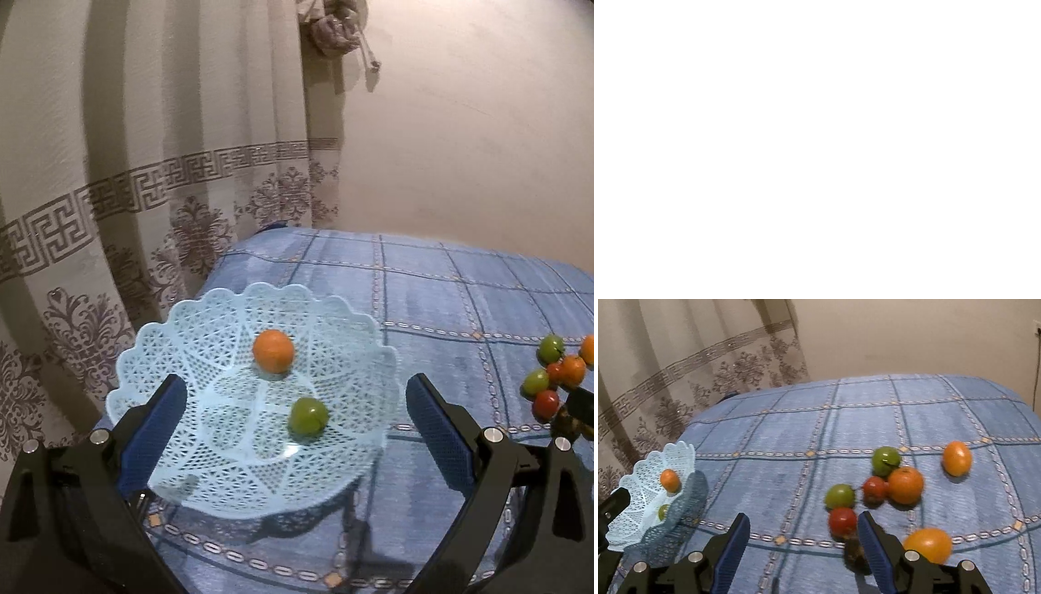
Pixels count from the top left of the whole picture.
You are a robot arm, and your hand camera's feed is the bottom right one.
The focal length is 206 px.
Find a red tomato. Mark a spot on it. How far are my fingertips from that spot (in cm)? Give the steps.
Where the fingertips would meet: pixel (805, 519), depth ≈ 12.9 cm
Red tomato: pixel (842, 522), depth ≈ 17.0 cm
Ahead = object depth − fingertip depth = 17.0 − 12.9 = 4.1 cm
Right of the fingertips ≈ 3.2 cm
Down from the fingertips ≈ 1.5 cm
Straight-line distance = √(ahead² + right² + down²) = √(4.1² + 3.2² + 1.5²) = 5.4 cm
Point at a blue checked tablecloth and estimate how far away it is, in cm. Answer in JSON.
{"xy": [806, 430], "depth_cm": 32.4}
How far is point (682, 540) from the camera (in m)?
0.211
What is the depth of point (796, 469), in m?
0.265
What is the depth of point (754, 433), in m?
0.353
